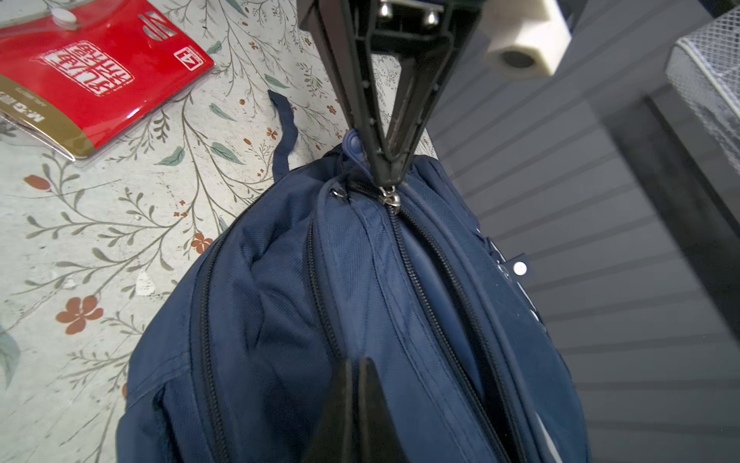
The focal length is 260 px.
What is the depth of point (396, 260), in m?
0.128
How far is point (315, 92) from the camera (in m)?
0.385
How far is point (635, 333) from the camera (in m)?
0.414
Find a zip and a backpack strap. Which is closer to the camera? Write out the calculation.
Zip: pixel (397, 211), depth ~ 13.9 cm
Backpack strap: pixel (281, 103), depth ~ 31.9 cm
Compare the depths: 13.9 < 31.9
Closer: zip
